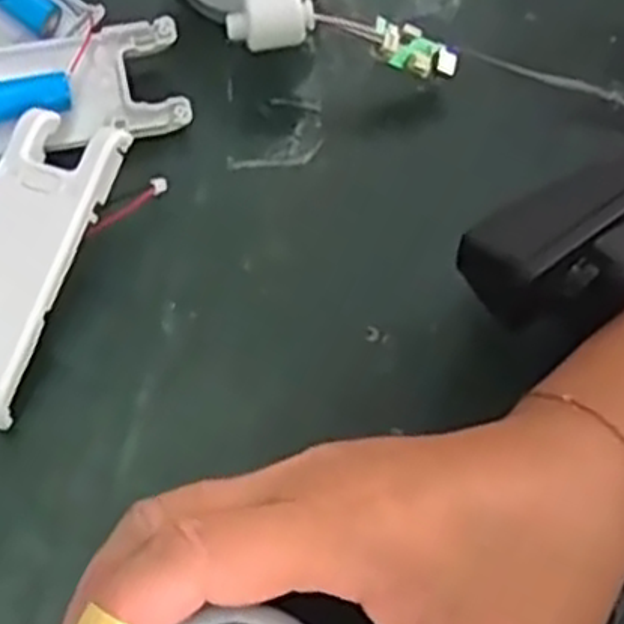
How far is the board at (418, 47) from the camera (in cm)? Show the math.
Endpoints: (376, 36), (457, 68)
Physical span ≈ 3.0 cm
Span in pixels = √((457 - 376)² + (68 - 36)²) = 87 px
Focal length ≈ 990 px
Distance = focal length × physical span / span in pixels = 990 × 3.0 / 87 = 34.1 cm
